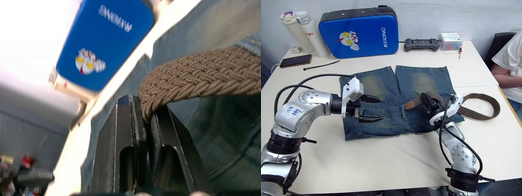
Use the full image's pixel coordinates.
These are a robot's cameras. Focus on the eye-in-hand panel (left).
Operator: For this image, determine the depth of the braided belt at [204, 77].
(A) 0.113 metres
(B) 0.203 metres
(C) 0.063 metres
Robot: C
Operator: So how far away from us is the spot at pixel [171, 98] in this picture?
(A) 0.132 metres
(B) 0.065 metres
(C) 0.545 metres
(D) 0.269 metres
Robot: B
Operator: Tell me how far into the scene the spot at pixel [160, 47] sits, measured from the camera.
(A) 1.065 metres
(B) 0.606 metres
(C) 0.344 metres
(D) 1.874 metres
Robot: C
Operator: Let me know the depth of the spot at pixel [218, 52].
(A) 0.069 metres
(B) 0.132 metres
(C) 0.036 metres
(D) 0.251 metres
Robot: A
Operator: Which of these two is further from the camera: the spot at pixel [78, 40], the spot at pixel [169, 75]?
(A) the spot at pixel [78, 40]
(B) the spot at pixel [169, 75]
Robot: A
Operator: Taking depth into account, what's the distance between the braided belt at [204, 77] and the spot at pixel [78, 40]?
(A) 0.238 metres
(B) 0.517 metres
Robot: B
